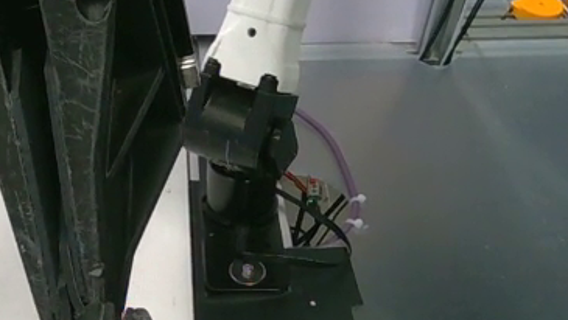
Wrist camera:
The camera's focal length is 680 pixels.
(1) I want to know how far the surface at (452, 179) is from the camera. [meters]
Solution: That's 0.704 meters.
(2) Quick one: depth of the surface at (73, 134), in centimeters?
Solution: About 15.1 centimeters from the camera.
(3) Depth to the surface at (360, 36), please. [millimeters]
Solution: 877 millimeters or so.
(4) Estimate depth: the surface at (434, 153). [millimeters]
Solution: Maybe 733 millimeters.
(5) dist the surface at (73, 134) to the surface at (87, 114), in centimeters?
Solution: The distance is about 0.6 centimeters.
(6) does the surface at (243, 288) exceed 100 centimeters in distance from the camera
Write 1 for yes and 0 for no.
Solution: 0
